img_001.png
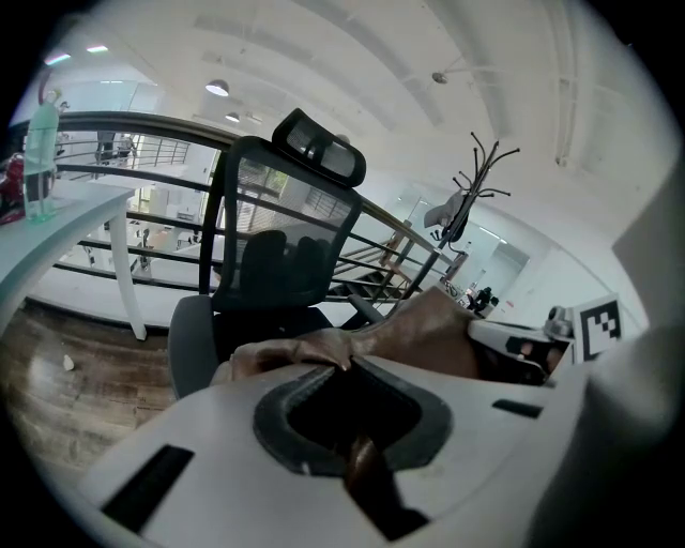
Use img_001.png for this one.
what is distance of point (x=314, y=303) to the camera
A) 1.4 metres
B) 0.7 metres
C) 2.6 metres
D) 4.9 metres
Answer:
B)
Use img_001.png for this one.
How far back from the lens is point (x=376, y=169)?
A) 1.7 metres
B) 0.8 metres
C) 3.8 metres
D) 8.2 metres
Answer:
C)
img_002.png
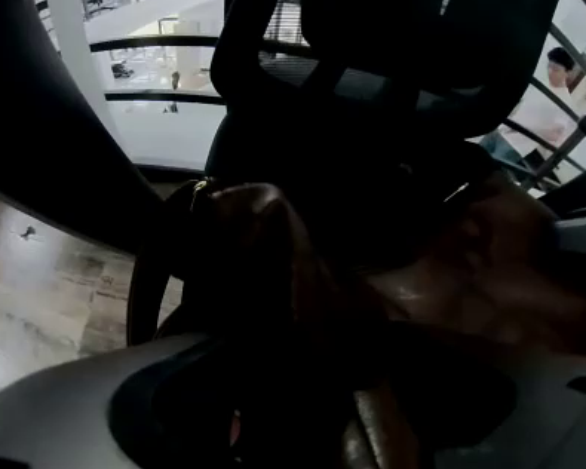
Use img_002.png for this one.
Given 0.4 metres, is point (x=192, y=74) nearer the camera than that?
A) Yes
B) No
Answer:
B)
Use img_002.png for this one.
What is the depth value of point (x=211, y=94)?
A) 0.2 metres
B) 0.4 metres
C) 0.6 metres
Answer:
C)
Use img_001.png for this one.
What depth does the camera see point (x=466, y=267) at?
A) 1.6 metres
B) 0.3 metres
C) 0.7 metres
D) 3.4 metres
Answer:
D)
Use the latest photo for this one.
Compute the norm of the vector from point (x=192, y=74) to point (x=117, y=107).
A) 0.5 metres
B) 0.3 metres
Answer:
B)
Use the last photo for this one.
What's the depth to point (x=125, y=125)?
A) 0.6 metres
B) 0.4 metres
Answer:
A)
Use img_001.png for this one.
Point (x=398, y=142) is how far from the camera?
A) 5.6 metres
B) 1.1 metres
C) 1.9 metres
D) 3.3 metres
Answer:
D)
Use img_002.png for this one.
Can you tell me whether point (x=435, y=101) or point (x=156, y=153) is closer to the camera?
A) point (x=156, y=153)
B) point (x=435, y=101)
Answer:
B)
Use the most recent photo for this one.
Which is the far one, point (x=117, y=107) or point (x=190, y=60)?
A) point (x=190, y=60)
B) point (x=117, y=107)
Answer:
B)
